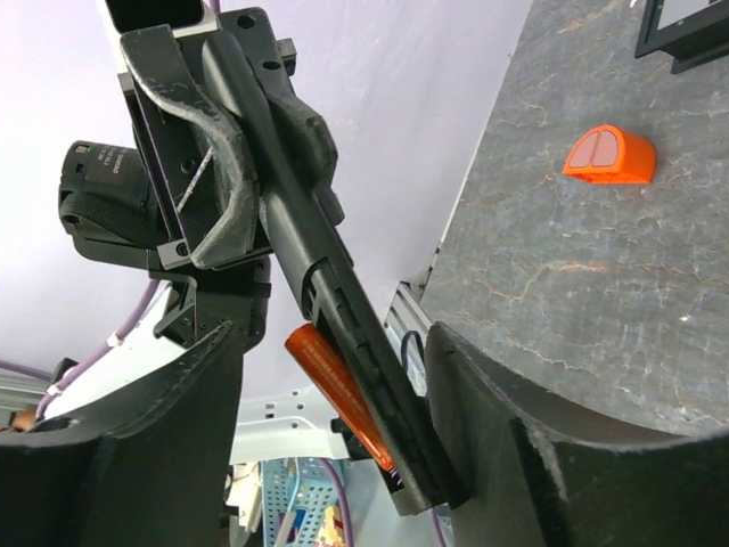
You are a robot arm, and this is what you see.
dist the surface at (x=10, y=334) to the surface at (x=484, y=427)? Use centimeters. 78.9 centimeters.
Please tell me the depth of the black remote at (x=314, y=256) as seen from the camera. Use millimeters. 122 millimeters.
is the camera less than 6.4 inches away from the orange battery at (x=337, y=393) Yep.
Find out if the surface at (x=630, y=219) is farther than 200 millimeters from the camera Yep.
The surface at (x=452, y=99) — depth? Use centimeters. 69.7 centimeters.
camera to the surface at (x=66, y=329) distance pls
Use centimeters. 68.8 centimeters.
